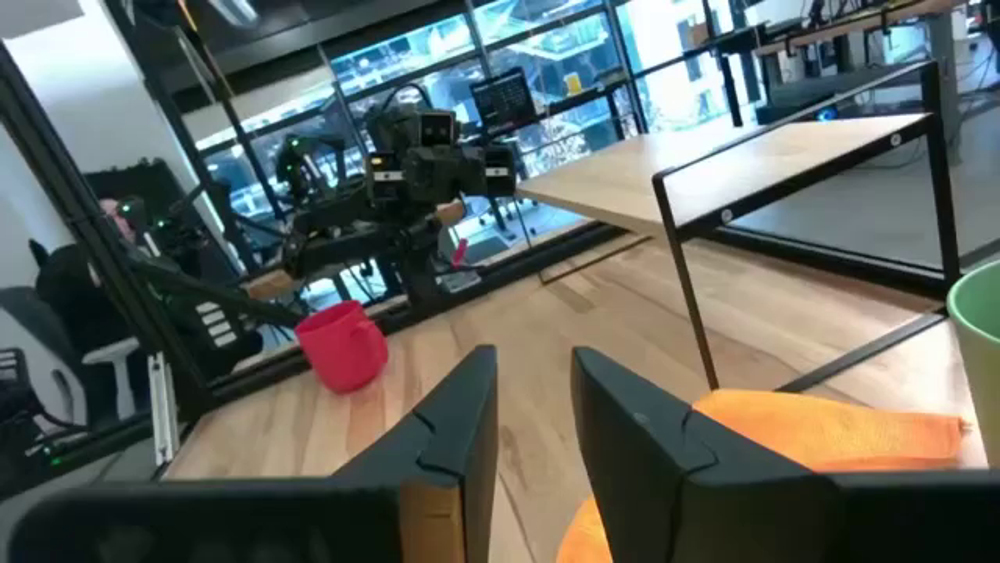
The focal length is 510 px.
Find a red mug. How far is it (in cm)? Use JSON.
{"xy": [341, 341], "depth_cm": 59.7}
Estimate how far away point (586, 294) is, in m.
0.645
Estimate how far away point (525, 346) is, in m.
0.575
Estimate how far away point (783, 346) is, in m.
0.406
